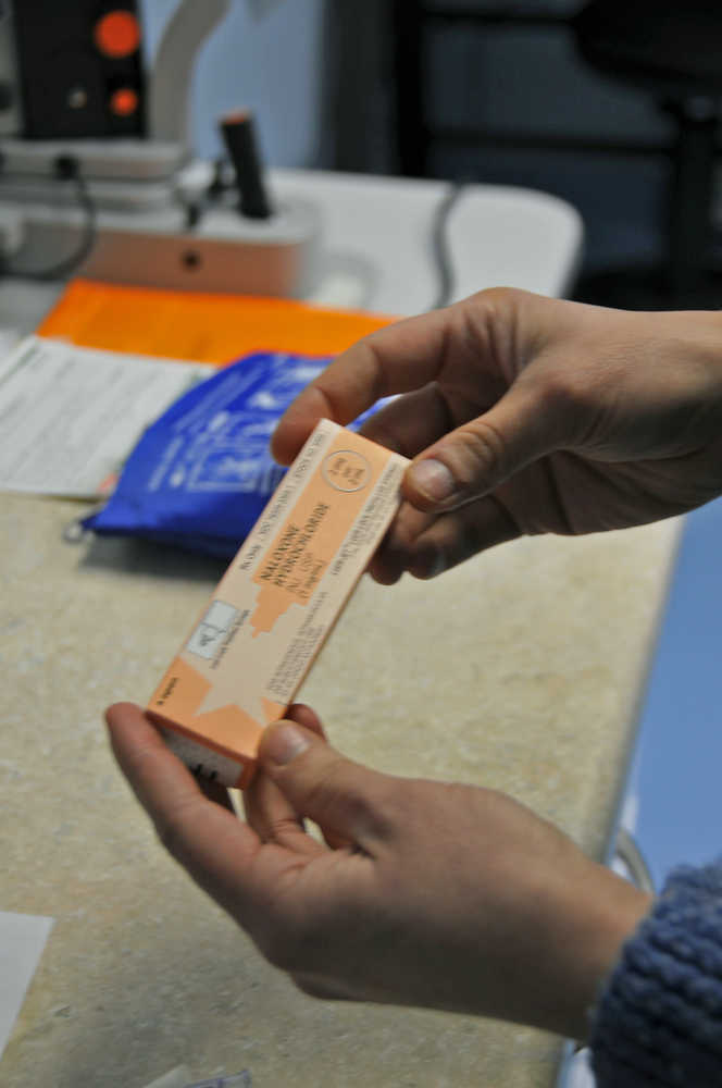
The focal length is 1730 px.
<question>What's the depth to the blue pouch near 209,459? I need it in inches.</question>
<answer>Relative to the camera, the blue pouch near 209,459 sits at a depth of 39.8in.</answer>
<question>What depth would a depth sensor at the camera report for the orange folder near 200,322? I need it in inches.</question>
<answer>In camera coordinates, the orange folder near 200,322 has a depth of 48.1in.</answer>
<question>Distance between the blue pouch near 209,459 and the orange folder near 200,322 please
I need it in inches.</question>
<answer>The segment joining the blue pouch near 209,459 and the orange folder near 200,322 has a length of 9.4in.</answer>
